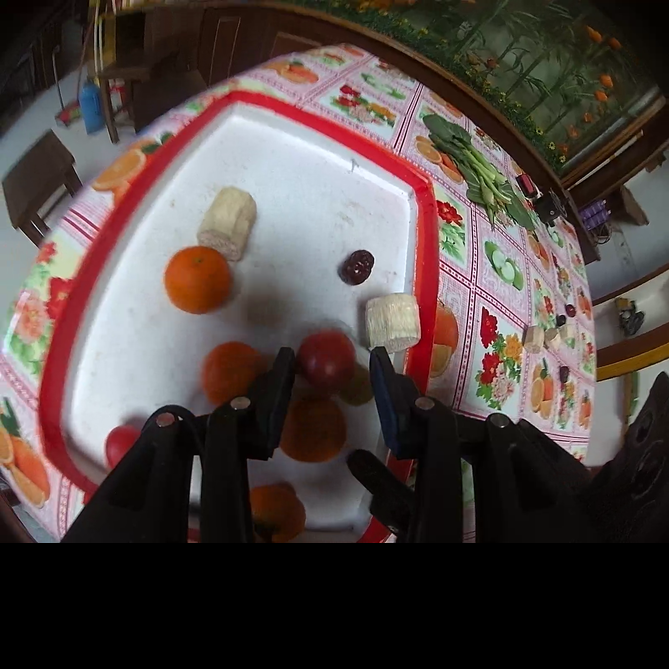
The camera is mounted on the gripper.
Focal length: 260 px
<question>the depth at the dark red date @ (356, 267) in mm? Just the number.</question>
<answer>159</answer>
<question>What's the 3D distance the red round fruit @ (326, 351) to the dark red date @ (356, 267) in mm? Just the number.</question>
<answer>58</answer>
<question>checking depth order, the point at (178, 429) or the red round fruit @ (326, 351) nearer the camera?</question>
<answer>point at (178, 429)</answer>
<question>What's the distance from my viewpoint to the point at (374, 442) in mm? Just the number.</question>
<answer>141</answer>
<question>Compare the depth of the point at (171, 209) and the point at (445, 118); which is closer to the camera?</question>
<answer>point at (171, 209)</answer>
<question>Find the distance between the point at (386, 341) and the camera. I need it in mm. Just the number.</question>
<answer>138</answer>
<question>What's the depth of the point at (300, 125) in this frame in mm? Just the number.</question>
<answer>188</answer>
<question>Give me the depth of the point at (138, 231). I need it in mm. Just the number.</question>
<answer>126</answer>
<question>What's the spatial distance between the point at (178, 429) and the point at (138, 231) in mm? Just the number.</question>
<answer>127</answer>
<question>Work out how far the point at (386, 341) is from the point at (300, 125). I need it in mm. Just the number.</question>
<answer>186</answer>
